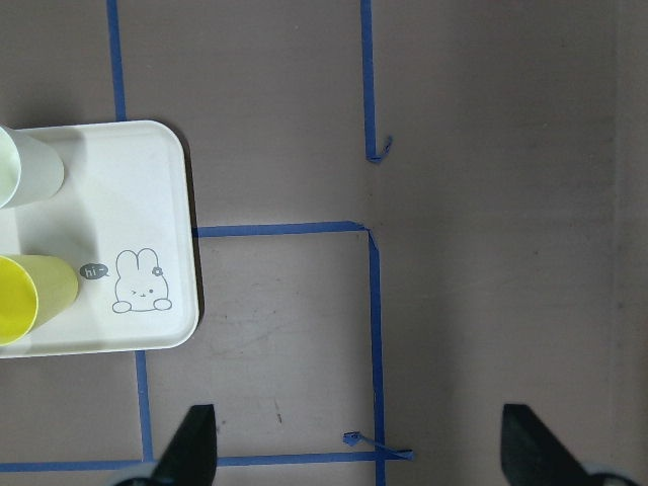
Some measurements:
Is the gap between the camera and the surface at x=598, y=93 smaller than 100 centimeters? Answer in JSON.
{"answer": true}
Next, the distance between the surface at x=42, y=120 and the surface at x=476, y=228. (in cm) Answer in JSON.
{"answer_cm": 43.6}
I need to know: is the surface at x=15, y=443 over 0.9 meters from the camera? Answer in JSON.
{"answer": false}
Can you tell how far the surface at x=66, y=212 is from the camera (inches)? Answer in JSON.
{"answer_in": 18.2}
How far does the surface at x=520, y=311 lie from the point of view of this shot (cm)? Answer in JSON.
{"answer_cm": 47.1}
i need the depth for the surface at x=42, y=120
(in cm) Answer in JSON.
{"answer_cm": 45.3}
